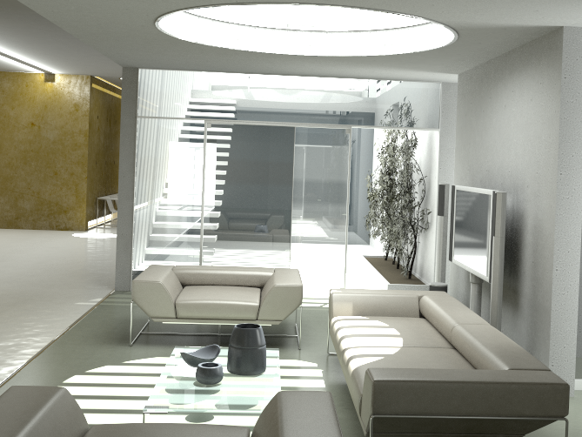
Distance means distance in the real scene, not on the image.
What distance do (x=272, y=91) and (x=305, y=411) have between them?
6.48 m

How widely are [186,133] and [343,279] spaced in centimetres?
261

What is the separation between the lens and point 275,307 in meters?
6.77

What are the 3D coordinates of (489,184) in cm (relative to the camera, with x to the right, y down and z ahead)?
(189, -33, 725)

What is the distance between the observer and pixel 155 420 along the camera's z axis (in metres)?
4.91

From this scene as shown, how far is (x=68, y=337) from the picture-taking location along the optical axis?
7042mm

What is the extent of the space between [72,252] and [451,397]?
10193 millimetres

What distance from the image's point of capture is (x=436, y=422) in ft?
13.0

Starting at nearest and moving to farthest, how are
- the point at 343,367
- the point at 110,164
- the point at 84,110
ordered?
the point at 343,367 → the point at 84,110 → the point at 110,164

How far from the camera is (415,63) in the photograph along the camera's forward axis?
7.86m

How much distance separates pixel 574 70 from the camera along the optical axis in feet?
18.0

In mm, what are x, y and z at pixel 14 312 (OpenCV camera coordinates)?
(-2816, 947, 8064)

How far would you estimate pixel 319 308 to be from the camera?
876cm

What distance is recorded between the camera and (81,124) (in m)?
16.4

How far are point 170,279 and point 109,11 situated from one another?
8.34 feet

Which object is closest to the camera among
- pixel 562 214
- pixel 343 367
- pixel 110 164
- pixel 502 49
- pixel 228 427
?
pixel 228 427

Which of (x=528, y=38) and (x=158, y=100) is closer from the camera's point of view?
(x=528, y=38)

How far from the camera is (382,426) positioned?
157 inches

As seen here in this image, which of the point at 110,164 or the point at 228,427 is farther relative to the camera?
the point at 110,164

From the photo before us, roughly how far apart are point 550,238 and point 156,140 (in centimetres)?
526

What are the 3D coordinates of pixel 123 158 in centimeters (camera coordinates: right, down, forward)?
(-202, -72, 938)

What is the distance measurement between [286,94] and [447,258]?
9.34 feet

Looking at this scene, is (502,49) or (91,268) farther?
(91,268)
